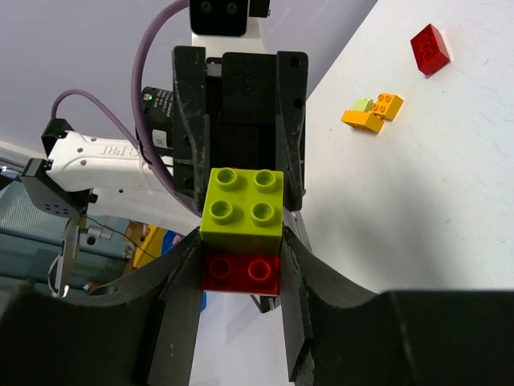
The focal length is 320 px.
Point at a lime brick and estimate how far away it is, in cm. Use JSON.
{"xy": [242, 219], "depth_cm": 12.3}
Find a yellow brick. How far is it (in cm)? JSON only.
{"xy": [359, 120], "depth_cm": 47.7}
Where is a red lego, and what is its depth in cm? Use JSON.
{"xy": [430, 54], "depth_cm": 40.9}
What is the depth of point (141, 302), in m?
0.064
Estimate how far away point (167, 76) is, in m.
0.689
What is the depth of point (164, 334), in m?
0.077
